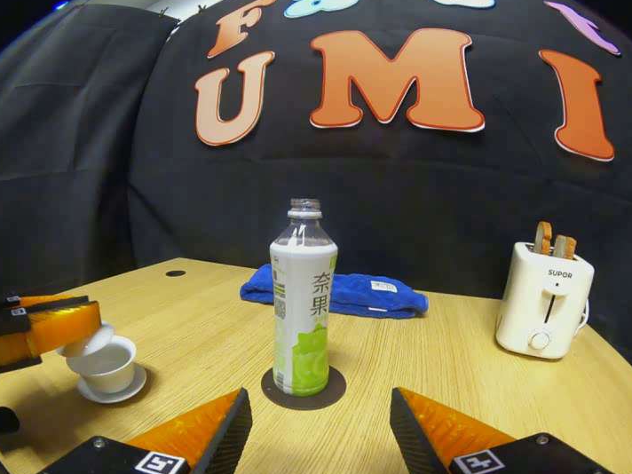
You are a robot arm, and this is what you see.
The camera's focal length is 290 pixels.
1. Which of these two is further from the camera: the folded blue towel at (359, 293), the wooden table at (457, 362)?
the folded blue towel
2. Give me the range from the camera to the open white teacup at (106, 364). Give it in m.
about 0.20 m
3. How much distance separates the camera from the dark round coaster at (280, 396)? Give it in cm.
about 24 cm
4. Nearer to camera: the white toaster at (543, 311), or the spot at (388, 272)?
the white toaster at (543, 311)
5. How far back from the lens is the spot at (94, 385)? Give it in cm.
about 18 cm
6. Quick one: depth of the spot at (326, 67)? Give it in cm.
about 50 cm
